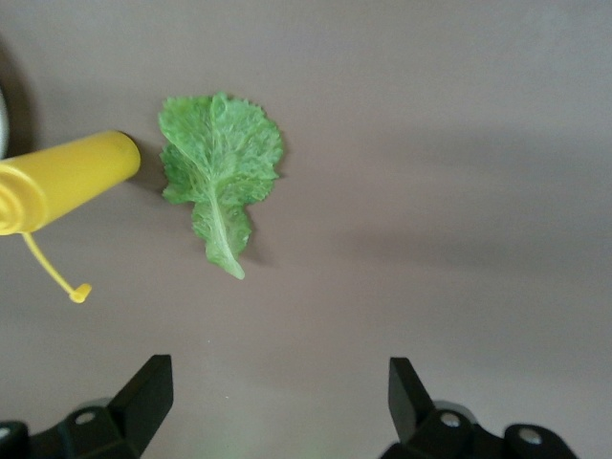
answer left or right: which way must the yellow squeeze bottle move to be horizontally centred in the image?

right

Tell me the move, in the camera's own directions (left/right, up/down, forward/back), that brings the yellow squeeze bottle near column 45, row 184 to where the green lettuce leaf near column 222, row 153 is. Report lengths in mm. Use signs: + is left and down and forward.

-94, -40, +96

